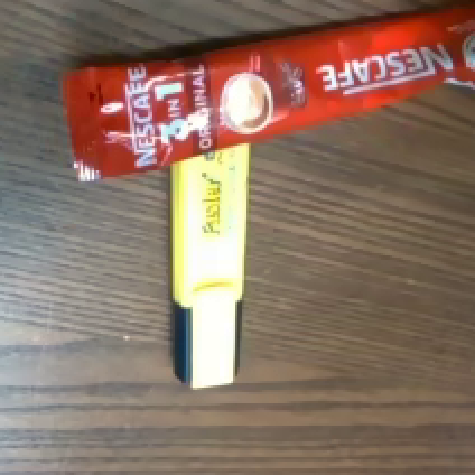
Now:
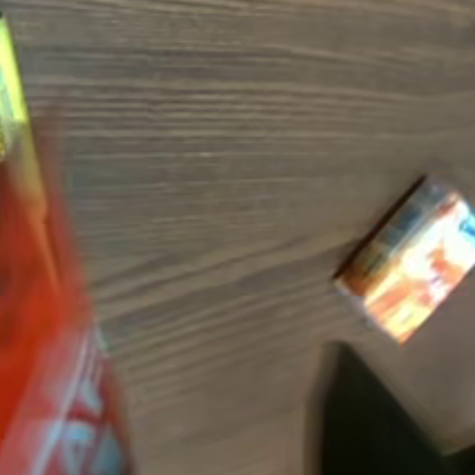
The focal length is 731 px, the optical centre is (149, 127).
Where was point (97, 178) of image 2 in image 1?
[294, 277]
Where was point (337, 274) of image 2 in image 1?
out of view
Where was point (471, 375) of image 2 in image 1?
out of view
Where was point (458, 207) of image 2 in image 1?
out of view
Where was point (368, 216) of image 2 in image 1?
out of view
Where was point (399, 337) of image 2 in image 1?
out of view
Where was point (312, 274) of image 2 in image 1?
out of view
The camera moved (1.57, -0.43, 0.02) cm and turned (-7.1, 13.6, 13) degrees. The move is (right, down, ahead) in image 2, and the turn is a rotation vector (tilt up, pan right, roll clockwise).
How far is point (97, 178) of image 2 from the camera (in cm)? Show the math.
Same point in image 1: (294, 277)
Lens distortion: small
Without the rotation = (294, 277) rotated by (7.1, -13.6, -13) degrees = (138, 167)
Parallax in x = 138 − 97 = 41 px
Pixels from centre = 138 − 149 = -11 px
Depth = (focal length × move right − pixels from centre × move ahead) / parallax = (731 × 1.57 − (-11) × 0.02) / 41 = (1147.67 − (-0.22)) / 41 = 1147.89 / 41 = 28.0 cm
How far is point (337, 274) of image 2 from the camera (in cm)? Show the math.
Same point in image 1: out of view, so can't triangulate
Depth by eye ≈ 37.7 cm
